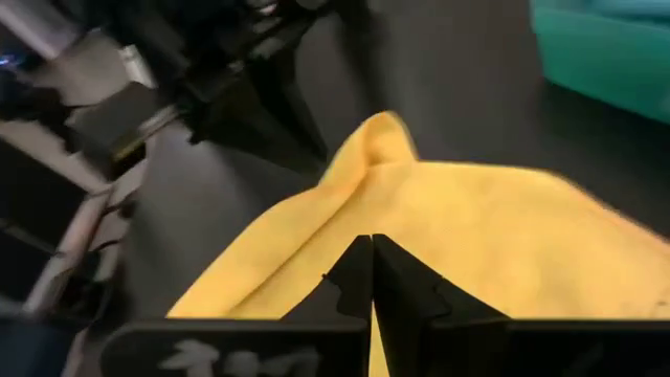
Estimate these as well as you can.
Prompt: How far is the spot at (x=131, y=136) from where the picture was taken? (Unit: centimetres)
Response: Around 17.2 cm.

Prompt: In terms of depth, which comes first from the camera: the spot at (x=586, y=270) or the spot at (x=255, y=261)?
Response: The spot at (x=586, y=270).

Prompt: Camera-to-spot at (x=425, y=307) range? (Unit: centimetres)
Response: Around 6.1 cm.

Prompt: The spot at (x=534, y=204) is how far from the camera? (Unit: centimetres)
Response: Around 22.0 cm.

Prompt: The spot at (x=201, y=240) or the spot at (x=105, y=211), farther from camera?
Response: The spot at (x=105, y=211).

